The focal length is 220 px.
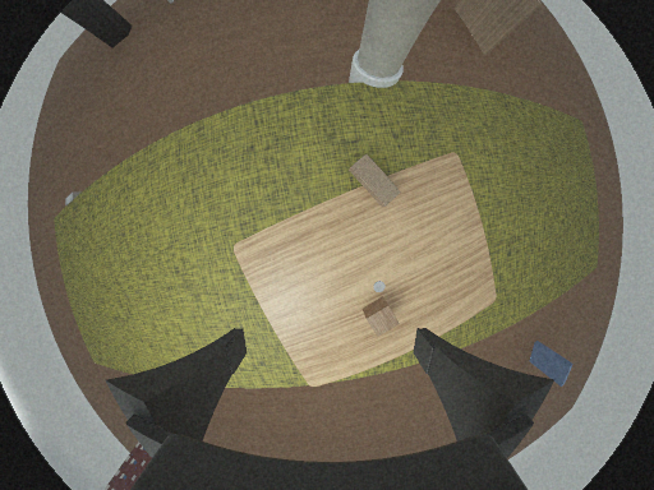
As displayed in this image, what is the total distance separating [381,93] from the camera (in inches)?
12.11

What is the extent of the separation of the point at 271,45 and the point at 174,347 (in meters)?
1.524

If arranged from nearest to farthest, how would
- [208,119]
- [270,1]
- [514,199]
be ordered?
1. [208,119]
2. [514,199]
3. [270,1]

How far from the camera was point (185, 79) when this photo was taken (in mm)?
920

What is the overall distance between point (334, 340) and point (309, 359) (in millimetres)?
61

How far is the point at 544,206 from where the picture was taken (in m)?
0.331

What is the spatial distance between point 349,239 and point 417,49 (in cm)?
145.0

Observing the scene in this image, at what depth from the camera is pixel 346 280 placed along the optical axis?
34.4cm

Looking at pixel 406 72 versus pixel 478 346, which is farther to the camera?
pixel 478 346

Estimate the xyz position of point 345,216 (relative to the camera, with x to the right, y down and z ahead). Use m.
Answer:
(0.028, -0.044, 0.331)

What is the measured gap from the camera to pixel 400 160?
32.3 centimetres

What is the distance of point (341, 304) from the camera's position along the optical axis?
349 mm

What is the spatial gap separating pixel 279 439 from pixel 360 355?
1.673 m

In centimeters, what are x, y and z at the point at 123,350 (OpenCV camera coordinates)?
(-56.1, 29.0, 37.0)

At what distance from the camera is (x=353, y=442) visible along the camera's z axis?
4.095 feet

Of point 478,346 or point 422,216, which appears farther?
point 478,346

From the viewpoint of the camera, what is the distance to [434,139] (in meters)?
0.318

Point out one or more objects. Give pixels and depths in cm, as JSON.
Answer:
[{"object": "block", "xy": [380, 317], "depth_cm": 31.0}, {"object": "box", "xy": [374, 180], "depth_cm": 30.1}, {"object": "coin", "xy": [378, 286], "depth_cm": 34.3}]
